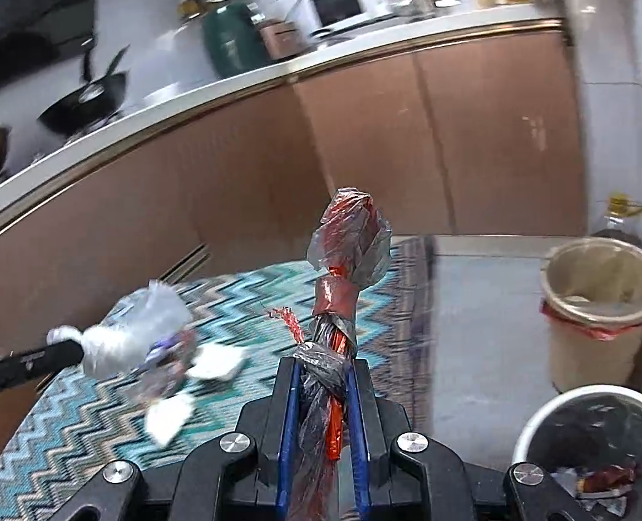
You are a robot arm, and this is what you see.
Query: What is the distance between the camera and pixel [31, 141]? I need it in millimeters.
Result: around 969 millimeters
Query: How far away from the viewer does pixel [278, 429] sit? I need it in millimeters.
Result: around 80 millimeters
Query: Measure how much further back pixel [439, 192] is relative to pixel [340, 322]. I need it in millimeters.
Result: around 1056 millimeters
